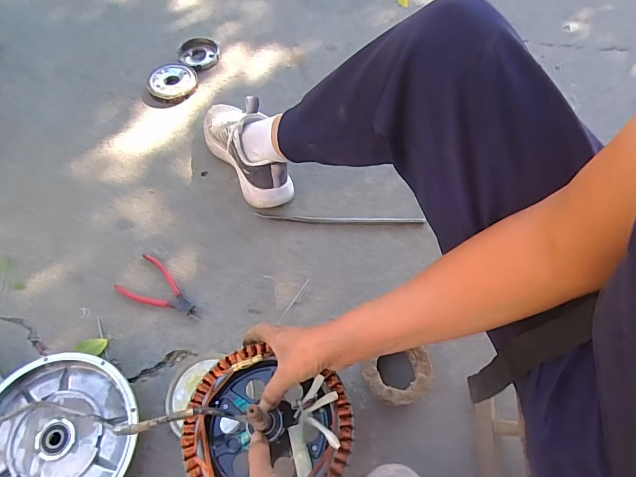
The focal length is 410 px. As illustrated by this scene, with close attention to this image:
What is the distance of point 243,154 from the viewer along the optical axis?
69.6 centimetres

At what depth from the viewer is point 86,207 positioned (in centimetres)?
74.9

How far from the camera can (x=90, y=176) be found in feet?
2.53

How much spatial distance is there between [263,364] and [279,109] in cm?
57.8

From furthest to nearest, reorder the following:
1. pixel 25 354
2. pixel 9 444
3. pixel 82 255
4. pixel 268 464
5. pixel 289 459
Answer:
pixel 82 255, pixel 25 354, pixel 9 444, pixel 289 459, pixel 268 464

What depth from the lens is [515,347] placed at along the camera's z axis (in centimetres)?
41.0

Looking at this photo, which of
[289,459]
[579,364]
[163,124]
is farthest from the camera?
[163,124]

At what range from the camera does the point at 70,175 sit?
2.527 feet

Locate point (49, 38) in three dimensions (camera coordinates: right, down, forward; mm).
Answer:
(-606, -451, 931)

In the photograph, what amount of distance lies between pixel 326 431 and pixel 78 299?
1.521 feet

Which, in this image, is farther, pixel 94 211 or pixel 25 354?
pixel 94 211

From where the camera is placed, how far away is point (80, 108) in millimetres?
858

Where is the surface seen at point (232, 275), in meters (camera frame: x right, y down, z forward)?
(-0.144, 0.062, 0.696)

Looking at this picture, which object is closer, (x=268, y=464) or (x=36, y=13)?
(x=268, y=464)

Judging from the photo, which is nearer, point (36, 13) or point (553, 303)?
point (553, 303)

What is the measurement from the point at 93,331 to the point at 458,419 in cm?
57.4

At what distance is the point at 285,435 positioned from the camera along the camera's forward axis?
1.592 feet

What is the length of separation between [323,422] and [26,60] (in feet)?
3.17

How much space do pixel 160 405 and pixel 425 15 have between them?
606mm

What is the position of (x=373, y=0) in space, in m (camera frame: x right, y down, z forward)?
(0.138, -0.593, 1.027)

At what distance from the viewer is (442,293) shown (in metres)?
0.38

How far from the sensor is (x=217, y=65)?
35.74 inches

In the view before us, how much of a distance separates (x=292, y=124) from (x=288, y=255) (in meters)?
0.23
